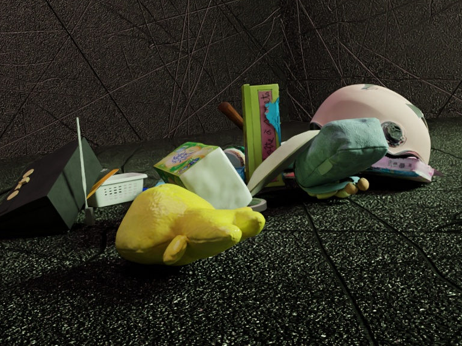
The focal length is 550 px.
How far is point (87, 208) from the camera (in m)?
0.893
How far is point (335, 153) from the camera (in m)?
0.890
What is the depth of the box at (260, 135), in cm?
119.1
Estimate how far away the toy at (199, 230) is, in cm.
63.9
